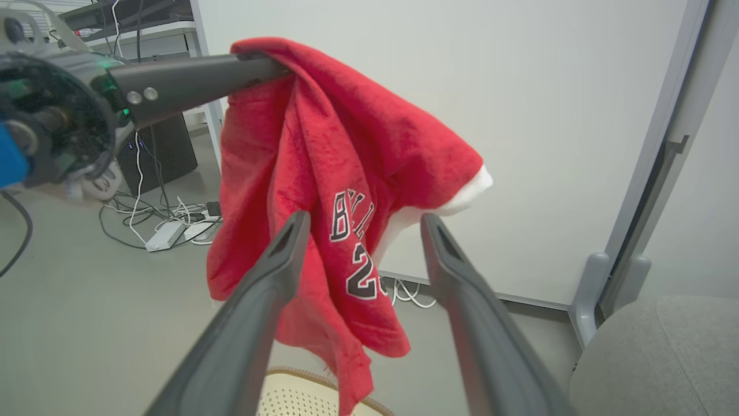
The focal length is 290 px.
How far away from the viewer does the spot at pixel (433, 93) sit (centimetres)? Digits only.
=> 56.8
Which of these two is further from the camera: the spot at pixel (304, 138), the spot at pixel (300, 378)?
=> spot at pixel (300, 378)
What is the Euclidean distance between the spot at pixel (425, 362) and the spot at pixel (433, 93) (centimetres)? Digits only.
=> 59.5
What is the distance between the camera and the spot at pixel (108, 256) (centimetres)? Digits only.
=> 107.2
